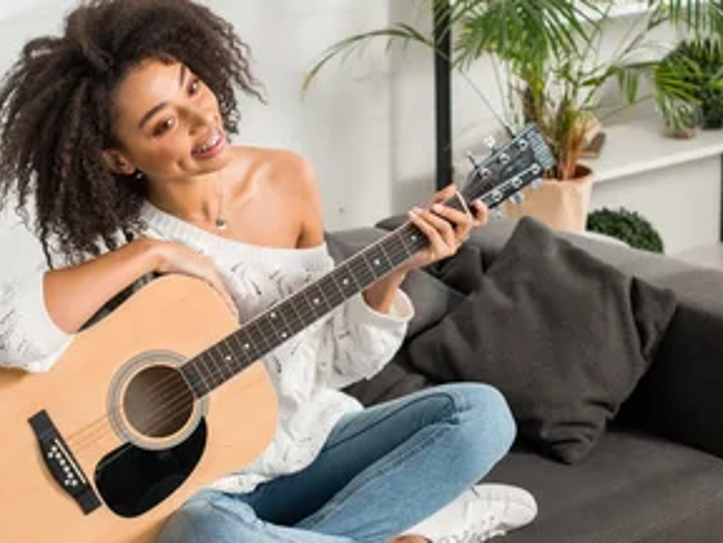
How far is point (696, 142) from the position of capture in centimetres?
436

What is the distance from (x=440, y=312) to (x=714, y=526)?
54cm

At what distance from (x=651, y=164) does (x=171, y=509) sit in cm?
191

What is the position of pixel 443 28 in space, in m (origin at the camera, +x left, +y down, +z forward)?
(-0.16, -0.47, 4.00)

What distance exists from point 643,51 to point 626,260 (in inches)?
50.8

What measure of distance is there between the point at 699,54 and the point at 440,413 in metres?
1.80

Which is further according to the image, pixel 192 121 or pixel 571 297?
pixel 571 297

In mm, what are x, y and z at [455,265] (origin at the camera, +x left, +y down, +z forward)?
(-153, -10, 3330)

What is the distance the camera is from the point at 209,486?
2.62 meters

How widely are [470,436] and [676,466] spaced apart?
46cm

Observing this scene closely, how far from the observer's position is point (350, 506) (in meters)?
2.65

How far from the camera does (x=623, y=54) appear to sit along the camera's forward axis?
13.8ft

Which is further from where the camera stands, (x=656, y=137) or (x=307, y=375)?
(x=656, y=137)

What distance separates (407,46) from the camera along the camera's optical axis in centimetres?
407

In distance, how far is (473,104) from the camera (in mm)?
4220

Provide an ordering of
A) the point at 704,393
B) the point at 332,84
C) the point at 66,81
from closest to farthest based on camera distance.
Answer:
the point at 66,81, the point at 704,393, the point at 332,84

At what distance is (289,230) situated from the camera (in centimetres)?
274

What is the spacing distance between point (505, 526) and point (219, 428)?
1.51 feet

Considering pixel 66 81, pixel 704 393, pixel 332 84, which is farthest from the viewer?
pixel 332 84

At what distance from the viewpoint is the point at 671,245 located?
4.79 meters

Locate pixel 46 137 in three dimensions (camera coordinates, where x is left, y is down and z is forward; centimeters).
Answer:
(39, -17, 254)

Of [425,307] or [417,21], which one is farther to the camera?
[417,21]

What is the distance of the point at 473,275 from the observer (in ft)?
10.8
